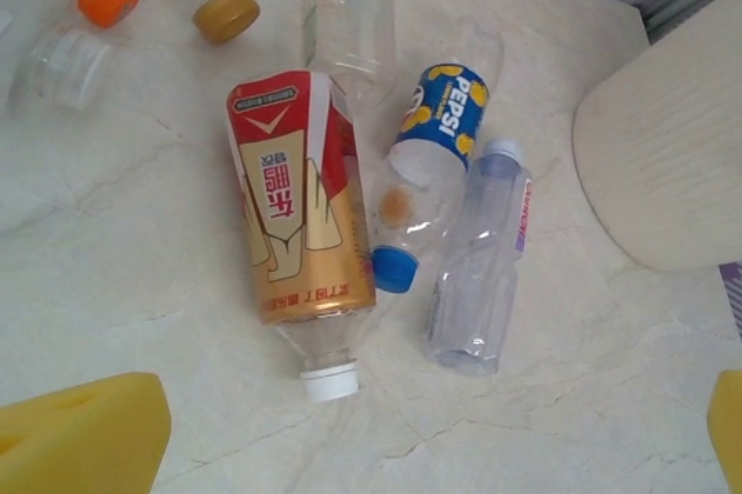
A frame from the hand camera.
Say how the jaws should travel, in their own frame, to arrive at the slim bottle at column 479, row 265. Right: 1.2 in, down: 5.0 in, forward: 9.3 in
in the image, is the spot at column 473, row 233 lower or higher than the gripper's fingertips Higher
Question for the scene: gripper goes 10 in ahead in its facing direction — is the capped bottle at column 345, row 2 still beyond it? Yes
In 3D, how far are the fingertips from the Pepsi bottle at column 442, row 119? 11.7 in
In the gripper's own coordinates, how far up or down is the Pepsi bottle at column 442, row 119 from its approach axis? Down: 1.8 in
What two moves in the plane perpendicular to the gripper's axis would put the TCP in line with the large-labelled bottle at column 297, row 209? Left: 2.9 in, down: 2.4 in
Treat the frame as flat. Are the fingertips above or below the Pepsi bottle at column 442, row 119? Below
